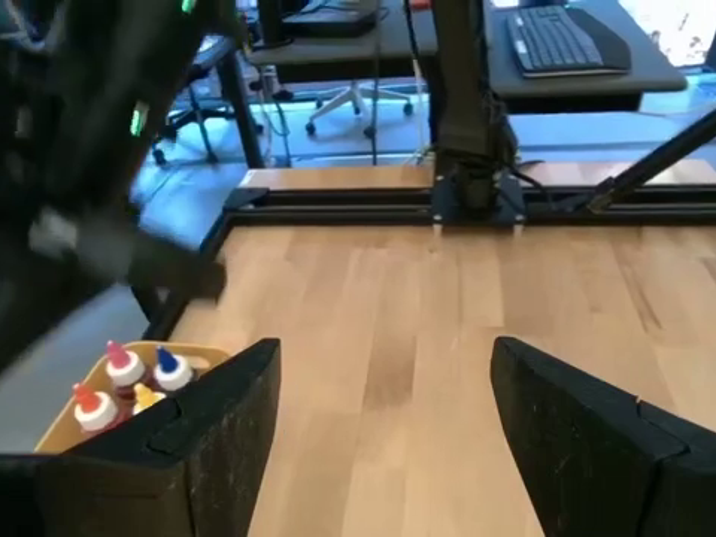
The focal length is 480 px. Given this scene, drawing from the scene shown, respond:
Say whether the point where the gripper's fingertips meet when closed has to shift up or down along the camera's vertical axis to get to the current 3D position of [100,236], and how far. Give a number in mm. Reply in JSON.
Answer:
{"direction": "up", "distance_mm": 32}

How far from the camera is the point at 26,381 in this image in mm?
1676

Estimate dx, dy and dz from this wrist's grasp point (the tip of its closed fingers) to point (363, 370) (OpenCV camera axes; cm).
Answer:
(-0.3, 8.6, 39.1)

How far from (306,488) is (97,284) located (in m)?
0.270

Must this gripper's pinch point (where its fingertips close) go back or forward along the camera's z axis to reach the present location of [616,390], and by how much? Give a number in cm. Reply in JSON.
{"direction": "back", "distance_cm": 3.1}

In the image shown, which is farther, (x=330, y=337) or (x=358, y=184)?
(x=358, y=184)

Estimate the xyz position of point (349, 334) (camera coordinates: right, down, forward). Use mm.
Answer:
(-10, 75, 542)

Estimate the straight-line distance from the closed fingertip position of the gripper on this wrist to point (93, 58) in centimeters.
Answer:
18.7

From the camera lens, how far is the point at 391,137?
2832mm

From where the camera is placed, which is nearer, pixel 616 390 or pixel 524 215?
pixel 616 390

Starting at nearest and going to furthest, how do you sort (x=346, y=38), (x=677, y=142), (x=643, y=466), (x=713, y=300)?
(x=643, y=466), (x=713, y=300), (x=677, y=142), (x=346, y=38)

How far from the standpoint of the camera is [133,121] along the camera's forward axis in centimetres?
21.2

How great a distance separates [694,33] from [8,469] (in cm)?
373.5

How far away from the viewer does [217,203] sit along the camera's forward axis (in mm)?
2500

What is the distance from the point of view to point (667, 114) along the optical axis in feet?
8.465

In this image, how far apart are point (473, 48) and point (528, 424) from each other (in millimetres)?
496

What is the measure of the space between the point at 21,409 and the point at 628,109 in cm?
192.7

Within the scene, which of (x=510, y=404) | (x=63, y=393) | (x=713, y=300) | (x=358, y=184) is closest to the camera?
(x=510, y=404)

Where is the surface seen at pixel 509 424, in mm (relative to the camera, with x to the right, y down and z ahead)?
(30, 31, 96)

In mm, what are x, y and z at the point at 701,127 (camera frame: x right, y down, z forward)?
(390, -160, 552)

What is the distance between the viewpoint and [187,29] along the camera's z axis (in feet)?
0.715

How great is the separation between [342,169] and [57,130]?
2.073 feet

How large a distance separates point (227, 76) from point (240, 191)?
5.314 feet

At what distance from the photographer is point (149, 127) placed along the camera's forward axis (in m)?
0.220

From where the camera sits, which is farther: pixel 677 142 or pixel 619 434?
pixel 677 142

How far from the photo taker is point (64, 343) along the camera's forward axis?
1.807 m

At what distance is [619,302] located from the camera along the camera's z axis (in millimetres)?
540
